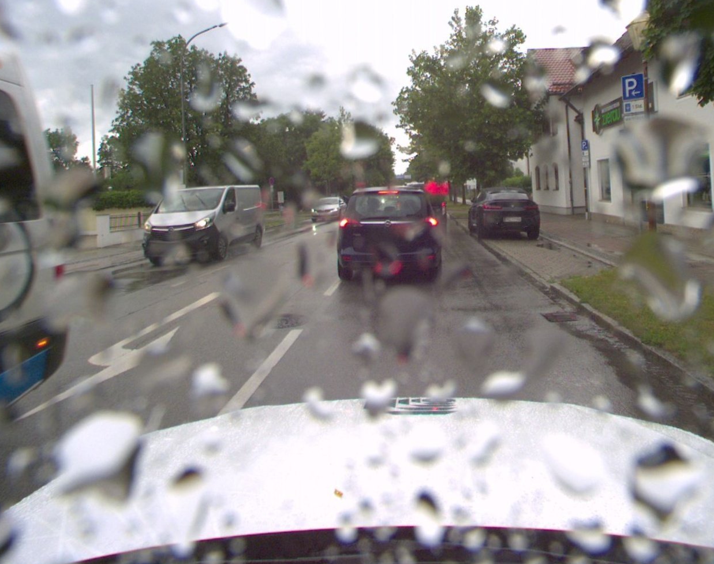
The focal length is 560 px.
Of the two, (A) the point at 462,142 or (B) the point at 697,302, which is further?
(A) the point at 462,142

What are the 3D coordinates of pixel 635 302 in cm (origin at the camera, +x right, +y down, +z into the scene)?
(339, 23, 666)

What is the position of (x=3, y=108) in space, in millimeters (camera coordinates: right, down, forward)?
(-2042, -1007, 3317)

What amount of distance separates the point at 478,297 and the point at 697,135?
356 inches

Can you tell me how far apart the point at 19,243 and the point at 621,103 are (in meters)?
8.78

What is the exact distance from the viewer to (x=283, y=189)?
48.9 meters

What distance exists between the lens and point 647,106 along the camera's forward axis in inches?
343

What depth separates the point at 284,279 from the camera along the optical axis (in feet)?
33.6

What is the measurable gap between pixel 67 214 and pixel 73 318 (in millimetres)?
677

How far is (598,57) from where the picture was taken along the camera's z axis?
877cm

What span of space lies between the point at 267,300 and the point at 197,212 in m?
7.39

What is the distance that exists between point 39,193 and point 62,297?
0.70m

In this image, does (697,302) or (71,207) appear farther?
(697,302)

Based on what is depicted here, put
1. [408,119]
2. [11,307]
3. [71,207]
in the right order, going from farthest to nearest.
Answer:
[408,119] > [71,207] > [11,307]

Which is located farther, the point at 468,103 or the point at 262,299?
the point at 468,103

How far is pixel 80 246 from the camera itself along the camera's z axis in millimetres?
3902

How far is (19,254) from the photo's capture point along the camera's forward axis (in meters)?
3.33

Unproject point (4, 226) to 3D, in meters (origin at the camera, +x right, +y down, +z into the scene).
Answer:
(-1.91, -0.32, 3.23)

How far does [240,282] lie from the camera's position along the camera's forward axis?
33.3ft

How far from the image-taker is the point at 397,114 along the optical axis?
29.9 m

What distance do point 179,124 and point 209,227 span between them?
1798cm

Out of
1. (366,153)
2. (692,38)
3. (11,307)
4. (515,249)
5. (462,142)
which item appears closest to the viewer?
(11,307)

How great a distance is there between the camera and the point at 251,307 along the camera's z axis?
7.77m
